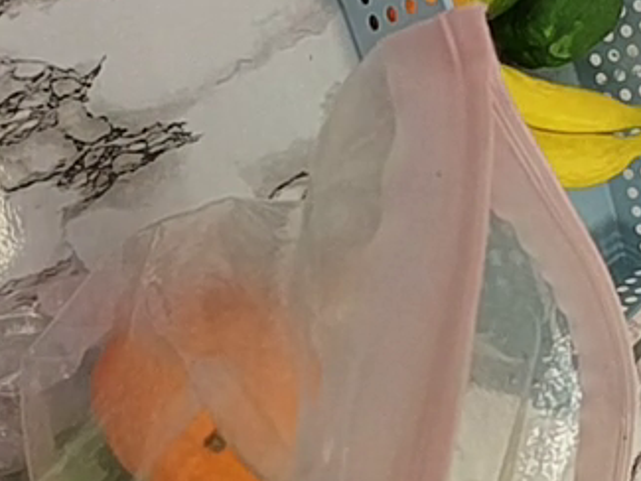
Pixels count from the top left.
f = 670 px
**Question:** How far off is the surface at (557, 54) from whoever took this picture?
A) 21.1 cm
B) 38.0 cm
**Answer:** B)

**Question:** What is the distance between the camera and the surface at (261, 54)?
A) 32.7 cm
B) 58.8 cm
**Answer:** A)

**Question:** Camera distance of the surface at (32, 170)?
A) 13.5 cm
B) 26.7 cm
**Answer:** B)

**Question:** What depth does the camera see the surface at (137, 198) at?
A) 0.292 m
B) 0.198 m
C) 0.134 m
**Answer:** A)

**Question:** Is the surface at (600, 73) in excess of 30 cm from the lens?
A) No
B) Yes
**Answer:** B)

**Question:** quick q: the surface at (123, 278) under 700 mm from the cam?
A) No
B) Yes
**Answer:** B)

